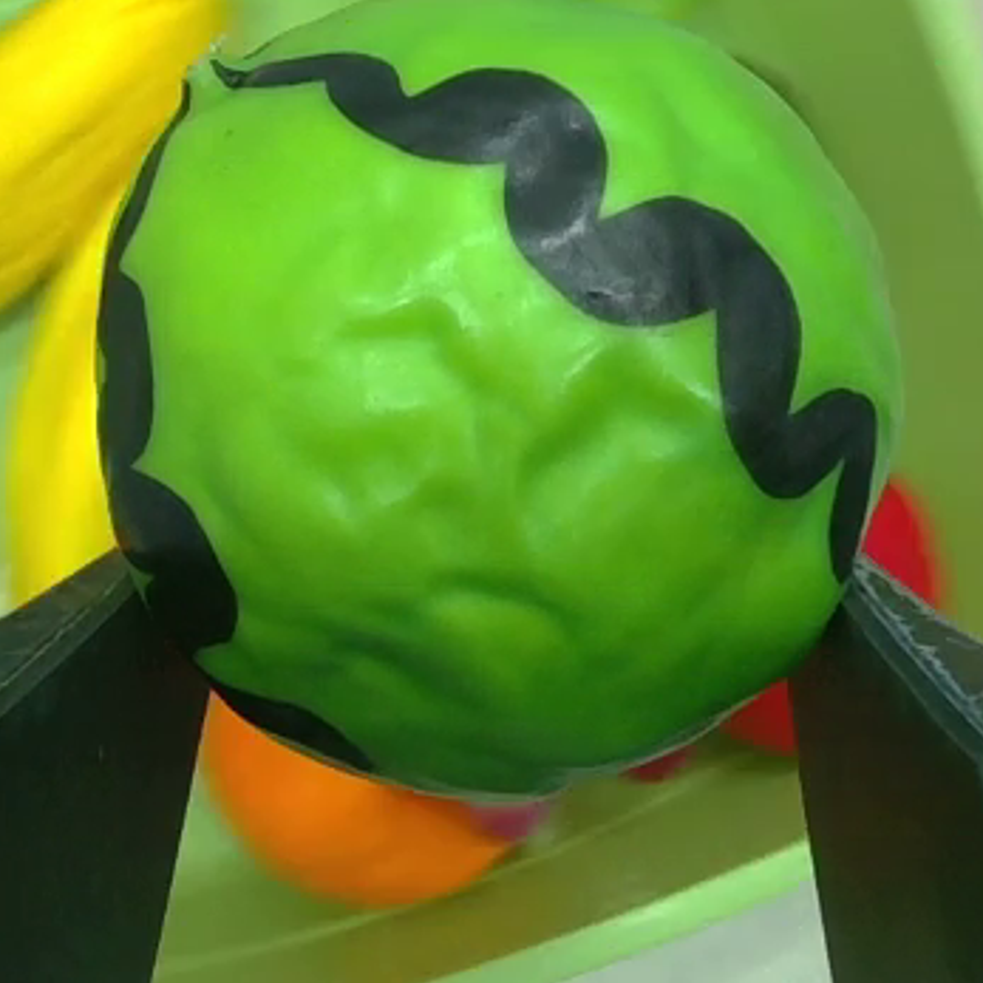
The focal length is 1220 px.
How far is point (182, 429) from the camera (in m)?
0.101
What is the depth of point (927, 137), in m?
0.309
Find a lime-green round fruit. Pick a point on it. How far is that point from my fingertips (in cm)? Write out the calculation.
Where the fingertips would meet: pixel (502, 548), depth ≈ 14.8 cm
Lime-green round fruit: pixel (502, 358), depth ≈ 9.4 cm
Forward = object depth - fingertip depth = 9.4 - 14.8 = -5.4 cm
Right of the fingertips ≈ 0.3 cm
Down from the fingertips ≈ -2.3 cm
Distance = √(forward² + right² + down²) = √((-5.4)² + 0.3² + (-2.3)²) = 5.9 cm
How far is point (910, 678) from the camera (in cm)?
9.5
